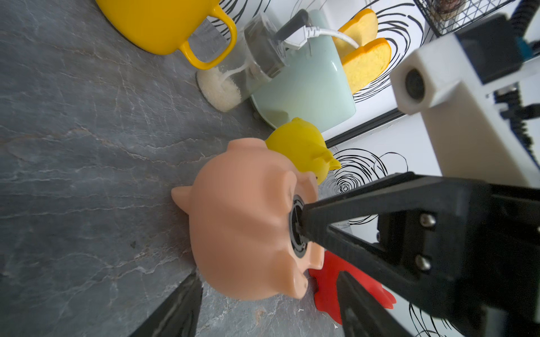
### How far is it, along the gripper's heading, from the fingertips to the pale pink piggy bank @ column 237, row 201? Use cm. Format: JSON
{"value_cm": 3.5}

### In the end effector's frame, what is the left/right and up/down move toward the pale pink piggy bank? Use cm. Format: JSON Use signs: + is right and up.
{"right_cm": -2.0, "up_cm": 1.8}

